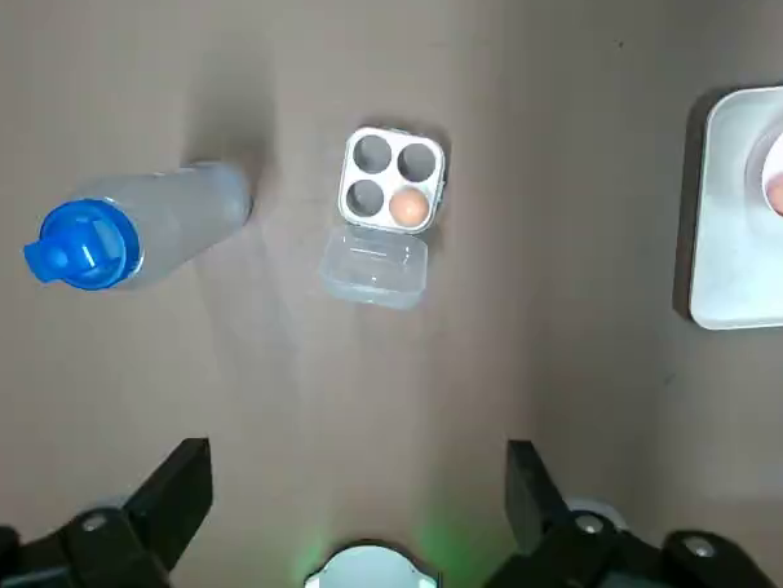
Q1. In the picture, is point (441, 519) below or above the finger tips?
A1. Point (441, 519) appears below the finger tips in the picture.

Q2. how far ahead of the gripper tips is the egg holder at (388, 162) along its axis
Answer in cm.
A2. About 40.7 centimetres.

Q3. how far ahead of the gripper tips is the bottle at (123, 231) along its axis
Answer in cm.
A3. About 19.6 centimetres.

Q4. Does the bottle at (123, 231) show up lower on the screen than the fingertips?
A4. No.

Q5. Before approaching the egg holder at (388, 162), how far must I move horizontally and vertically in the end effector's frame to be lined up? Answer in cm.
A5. Shift 0.1 centimetres right and 13.3 centimetres up.

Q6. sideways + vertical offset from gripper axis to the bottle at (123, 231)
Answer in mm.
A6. Move the gripper 179 millimetres left and 63 millimetres up.

